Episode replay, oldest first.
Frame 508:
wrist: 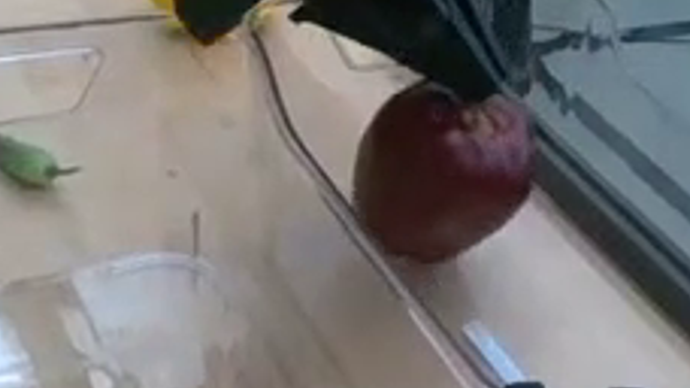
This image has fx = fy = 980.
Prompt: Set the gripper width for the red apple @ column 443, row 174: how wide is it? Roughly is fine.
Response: 74mm

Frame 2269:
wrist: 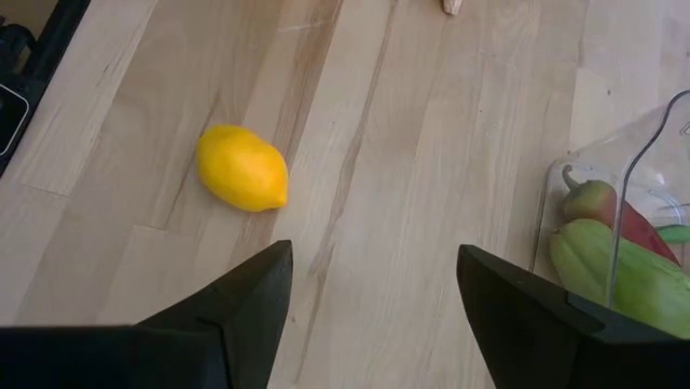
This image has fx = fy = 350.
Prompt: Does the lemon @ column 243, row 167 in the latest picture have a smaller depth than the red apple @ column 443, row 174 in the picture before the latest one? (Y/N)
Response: Y

